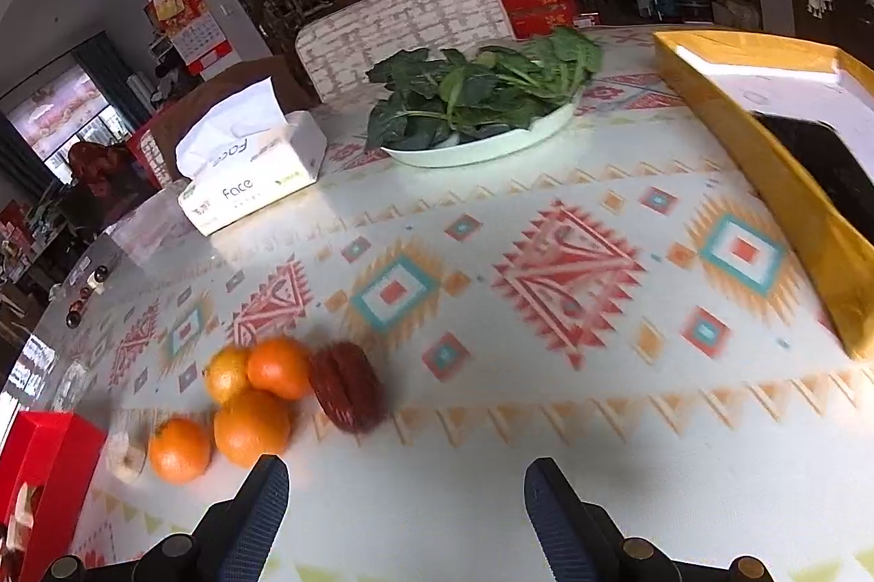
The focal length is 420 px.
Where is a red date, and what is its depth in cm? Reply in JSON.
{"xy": [347, 386], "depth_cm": 16.2}
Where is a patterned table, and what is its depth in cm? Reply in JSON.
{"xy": [457, 505], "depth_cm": 14.1}
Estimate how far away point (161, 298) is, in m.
0.358
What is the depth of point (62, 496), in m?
0.218
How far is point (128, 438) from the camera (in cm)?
22.0
